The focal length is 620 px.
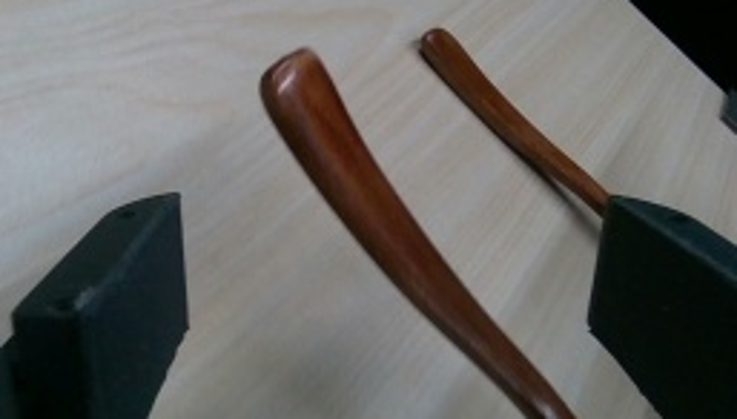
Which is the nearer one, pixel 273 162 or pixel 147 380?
pixel 147 380

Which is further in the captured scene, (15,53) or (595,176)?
(595,176)

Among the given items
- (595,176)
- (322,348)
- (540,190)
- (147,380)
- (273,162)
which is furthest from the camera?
(595,176)

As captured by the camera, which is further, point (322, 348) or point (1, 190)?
point (322, 348)

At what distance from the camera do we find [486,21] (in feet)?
0.905

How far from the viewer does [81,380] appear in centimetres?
6.5

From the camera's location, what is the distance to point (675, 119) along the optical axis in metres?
0.323

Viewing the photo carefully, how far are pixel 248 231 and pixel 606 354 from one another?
4.68 inches

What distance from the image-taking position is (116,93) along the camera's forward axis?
15.3cm

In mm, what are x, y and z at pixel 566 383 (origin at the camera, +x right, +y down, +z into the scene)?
(56, 49, 181)

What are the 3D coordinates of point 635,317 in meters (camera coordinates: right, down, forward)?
(0.039, 0.016, 0.094)

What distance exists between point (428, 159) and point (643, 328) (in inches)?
4.67

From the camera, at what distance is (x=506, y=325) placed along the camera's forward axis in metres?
0.182

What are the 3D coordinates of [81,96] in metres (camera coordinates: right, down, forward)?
(-0.070, -0.028, 0.148)

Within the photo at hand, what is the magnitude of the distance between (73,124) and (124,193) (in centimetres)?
2.1

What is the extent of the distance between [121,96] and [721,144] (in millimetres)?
306

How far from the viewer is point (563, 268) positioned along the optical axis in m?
0.209

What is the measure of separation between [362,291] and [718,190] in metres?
0.219

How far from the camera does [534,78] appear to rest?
0.888 feet

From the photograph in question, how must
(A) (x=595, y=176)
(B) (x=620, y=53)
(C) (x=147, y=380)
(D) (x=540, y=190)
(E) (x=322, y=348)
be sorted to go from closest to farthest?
(C) (x=147, y=380) → (E) (x=322, y=348) → (D) (x=540, y=190) → (A) (x=595, y=176) → (B) (x=620, y=53)

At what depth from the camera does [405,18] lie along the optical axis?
243 mm

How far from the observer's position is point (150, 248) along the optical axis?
0.083 metres

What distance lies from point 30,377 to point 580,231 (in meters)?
0.196
